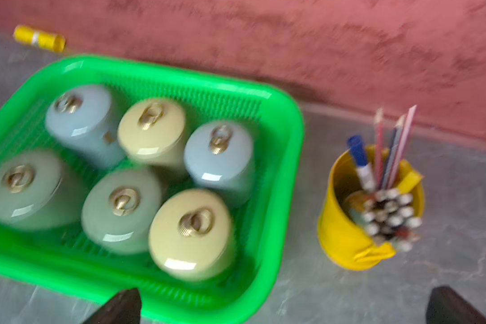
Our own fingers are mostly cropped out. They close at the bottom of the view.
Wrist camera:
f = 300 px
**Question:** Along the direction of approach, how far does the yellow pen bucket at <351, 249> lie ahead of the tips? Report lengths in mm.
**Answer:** roughly 174 millimetres

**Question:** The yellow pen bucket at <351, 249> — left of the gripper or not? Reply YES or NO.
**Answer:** NO

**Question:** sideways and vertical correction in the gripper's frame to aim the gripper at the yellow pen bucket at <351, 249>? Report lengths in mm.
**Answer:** 75 millimetres right and 156 millimetres down

